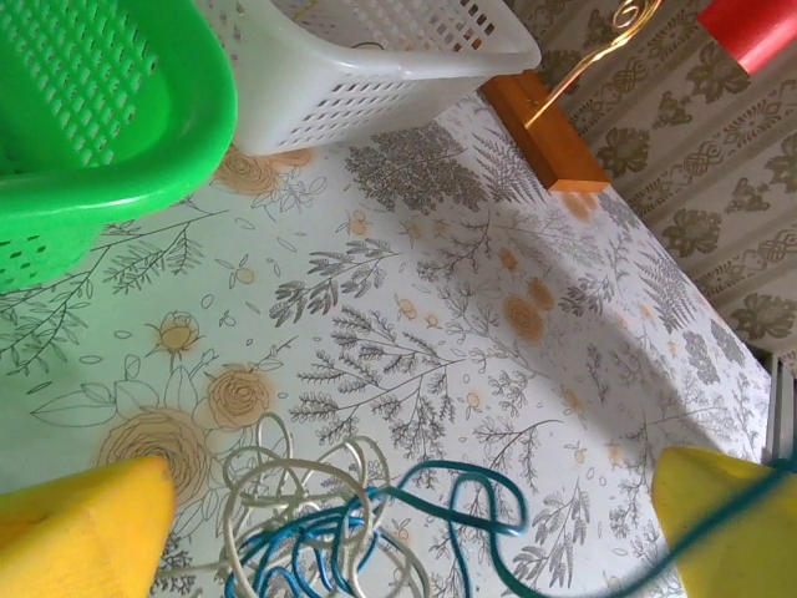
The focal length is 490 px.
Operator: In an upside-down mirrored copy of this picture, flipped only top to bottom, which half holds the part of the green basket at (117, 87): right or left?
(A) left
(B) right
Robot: A
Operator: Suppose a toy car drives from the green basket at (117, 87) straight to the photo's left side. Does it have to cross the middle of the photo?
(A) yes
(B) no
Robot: B
